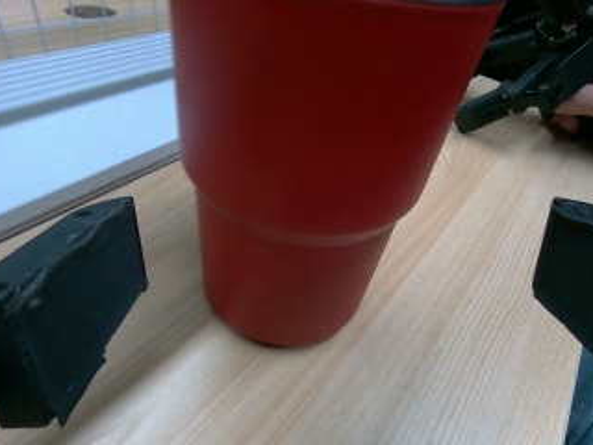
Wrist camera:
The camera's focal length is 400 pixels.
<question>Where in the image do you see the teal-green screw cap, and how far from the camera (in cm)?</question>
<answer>I can't answer that: there isn't a teal-green screw cap in the photo.</answer>
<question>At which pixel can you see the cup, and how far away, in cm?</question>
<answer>(317, 158), 9.7 centimeters</answer>
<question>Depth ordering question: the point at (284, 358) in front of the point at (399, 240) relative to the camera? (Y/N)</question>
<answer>Y.</answer>
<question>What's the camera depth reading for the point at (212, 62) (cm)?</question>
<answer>9.1 centimeters or so.</answer>
